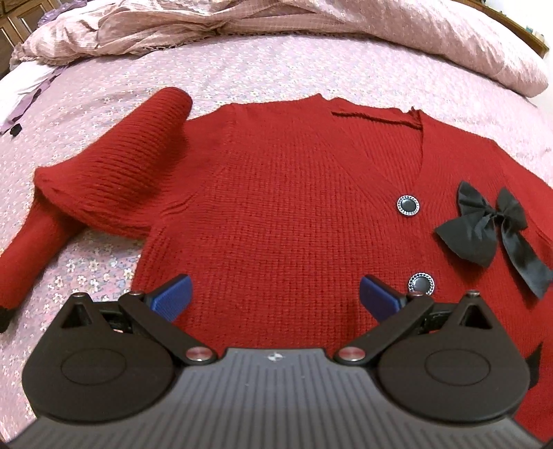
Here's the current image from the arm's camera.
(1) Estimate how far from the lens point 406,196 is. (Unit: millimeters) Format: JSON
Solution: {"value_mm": 209}
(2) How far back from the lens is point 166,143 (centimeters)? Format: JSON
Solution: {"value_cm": 20.0}
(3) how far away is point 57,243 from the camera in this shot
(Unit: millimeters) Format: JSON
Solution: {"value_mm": 169}
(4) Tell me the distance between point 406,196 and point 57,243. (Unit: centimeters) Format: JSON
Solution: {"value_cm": 31.7}
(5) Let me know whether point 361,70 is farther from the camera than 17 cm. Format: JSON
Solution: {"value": true}
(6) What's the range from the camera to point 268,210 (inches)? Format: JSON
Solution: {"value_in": 8.0}
